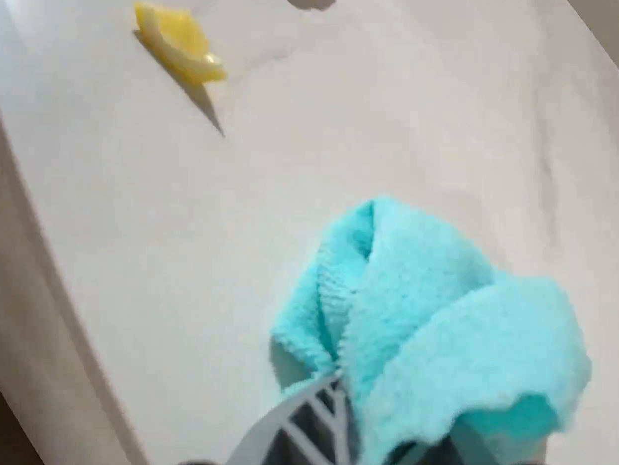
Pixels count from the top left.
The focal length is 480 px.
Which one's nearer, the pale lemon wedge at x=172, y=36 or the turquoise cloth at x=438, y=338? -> the turquoise cloth
